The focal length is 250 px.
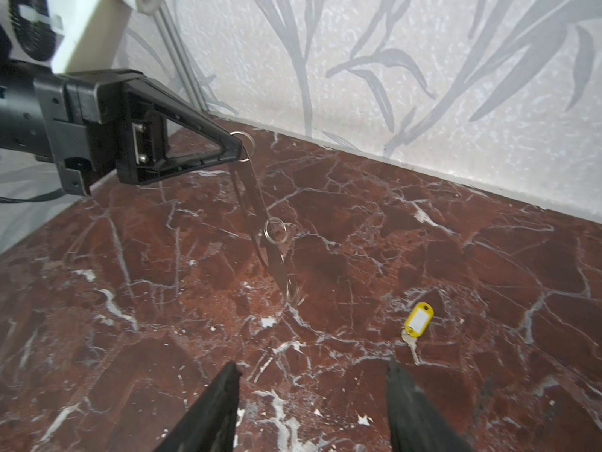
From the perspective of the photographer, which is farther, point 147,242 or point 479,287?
point 147,242

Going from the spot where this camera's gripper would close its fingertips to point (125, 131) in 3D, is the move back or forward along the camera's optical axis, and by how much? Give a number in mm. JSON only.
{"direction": "forward", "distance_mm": 84}

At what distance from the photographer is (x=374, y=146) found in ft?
1.828

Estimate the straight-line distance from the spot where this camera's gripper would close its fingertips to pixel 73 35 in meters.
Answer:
0.210

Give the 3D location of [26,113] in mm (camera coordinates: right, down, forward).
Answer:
(-169, -65, 163)

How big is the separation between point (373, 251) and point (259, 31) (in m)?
0.487

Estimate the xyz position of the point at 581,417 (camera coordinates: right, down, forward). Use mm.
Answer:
(283, 180, 245)

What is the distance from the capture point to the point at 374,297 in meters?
0.351

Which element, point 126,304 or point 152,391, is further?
point 126,304

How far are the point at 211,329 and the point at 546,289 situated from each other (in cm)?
45.4

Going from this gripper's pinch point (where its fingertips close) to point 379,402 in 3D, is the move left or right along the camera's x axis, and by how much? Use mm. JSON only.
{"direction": "right", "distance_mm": 86}

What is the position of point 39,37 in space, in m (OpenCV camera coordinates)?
(-0.163, -0.111, 0.165)

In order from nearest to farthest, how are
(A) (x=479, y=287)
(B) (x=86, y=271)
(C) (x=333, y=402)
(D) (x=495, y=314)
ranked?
(C) (x=333, y=402), (D) (x=495, y=314), (A) (x=479, y=287), (B) (x=86, y=271)

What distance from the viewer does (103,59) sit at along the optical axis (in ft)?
0.562

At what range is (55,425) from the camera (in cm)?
31.6

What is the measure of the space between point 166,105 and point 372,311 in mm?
311

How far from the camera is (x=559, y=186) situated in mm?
405

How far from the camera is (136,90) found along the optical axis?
6.59 inches

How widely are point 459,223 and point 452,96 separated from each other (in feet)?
0.650

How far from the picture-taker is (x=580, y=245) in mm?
352

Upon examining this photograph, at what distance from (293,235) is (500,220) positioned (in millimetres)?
335

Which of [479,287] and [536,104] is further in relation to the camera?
[536,104]

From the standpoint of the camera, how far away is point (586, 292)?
314 mm

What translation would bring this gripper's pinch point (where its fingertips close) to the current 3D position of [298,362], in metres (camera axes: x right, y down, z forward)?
(-0.005, 0.108, 0.222)

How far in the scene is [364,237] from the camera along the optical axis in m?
0.415

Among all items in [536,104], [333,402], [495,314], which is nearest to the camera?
[333,402]

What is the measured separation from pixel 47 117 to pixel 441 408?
0.397m
